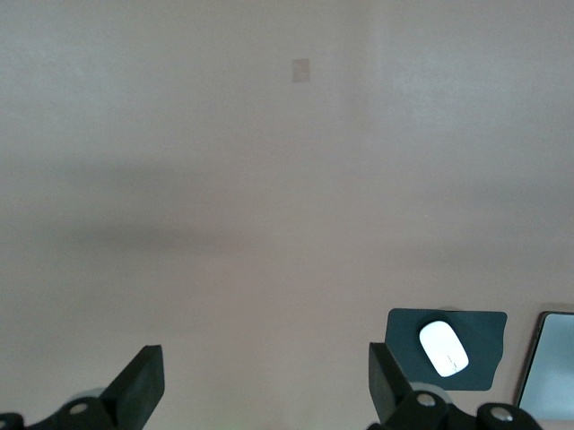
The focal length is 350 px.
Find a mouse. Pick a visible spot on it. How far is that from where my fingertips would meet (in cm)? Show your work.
Where the fingertips would meet: pixel (268, 350), depth ≈ 16.4 cm
Mouse: pixel (444, 348), depth ≈ 57.1 cm
Forward = object depth - fingertip depth = 57.1 - 16.4 = 40.7 cm
Right of the fingertips ≈ 26.6 cm
Down from the fingertips ≈ 15.1 cm
Total distance = √(forward² + right² + down²) = √(40.7² + 26.6² + 15.1²) = 50.9 cm
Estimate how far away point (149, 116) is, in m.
0.480
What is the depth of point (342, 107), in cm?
48.6
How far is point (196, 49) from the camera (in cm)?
46.0
